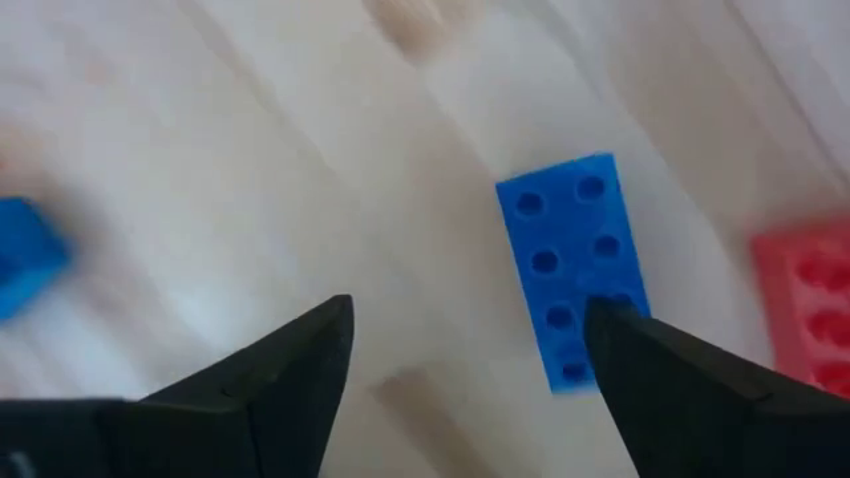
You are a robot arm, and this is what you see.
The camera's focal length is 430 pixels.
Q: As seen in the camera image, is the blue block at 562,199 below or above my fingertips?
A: above
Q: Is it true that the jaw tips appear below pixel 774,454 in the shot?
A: no
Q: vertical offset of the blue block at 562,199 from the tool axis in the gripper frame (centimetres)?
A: 2.7 up
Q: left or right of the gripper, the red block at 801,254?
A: right
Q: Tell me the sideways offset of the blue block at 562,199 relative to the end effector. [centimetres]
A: 2.3 right
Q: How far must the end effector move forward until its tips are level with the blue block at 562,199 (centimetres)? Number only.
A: 1.0
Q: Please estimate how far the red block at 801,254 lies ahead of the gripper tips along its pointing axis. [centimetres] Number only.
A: 1.1
